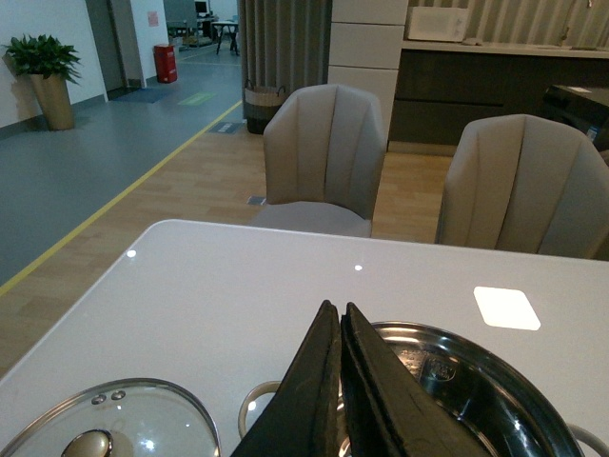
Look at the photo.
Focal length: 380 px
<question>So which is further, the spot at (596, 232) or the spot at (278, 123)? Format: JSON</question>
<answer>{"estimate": "spot at (278, 123)"}</answer>
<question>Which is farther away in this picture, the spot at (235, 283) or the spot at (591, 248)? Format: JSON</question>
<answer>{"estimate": "spot at (591, 248)"}</answer>
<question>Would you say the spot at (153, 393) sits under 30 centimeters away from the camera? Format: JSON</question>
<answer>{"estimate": false}</answer>
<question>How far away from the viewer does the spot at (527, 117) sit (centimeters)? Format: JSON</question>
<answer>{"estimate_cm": 114.0}</answer>
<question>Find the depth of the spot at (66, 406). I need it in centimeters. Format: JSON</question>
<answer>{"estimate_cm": 44.9}</answer>
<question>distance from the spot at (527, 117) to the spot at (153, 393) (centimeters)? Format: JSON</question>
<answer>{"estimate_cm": 122.4}</answer>
